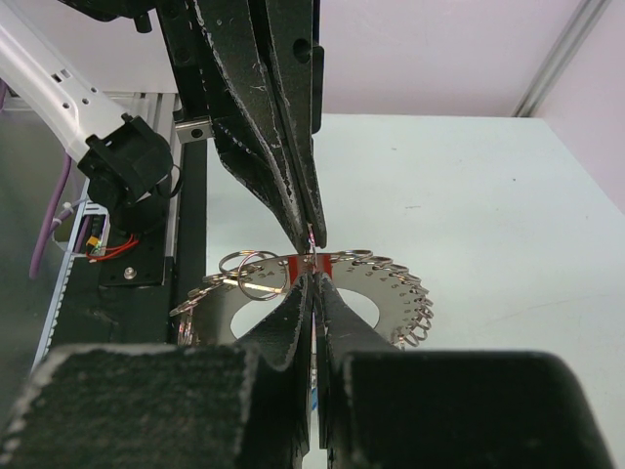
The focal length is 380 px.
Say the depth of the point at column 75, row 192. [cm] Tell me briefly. Roughly 51.3 cm from the viewpoint.
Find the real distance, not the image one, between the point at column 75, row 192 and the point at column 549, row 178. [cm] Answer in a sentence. I get 77.8 cm.
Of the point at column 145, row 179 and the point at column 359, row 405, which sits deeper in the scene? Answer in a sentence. The point at column 145, row 179 is deeper.
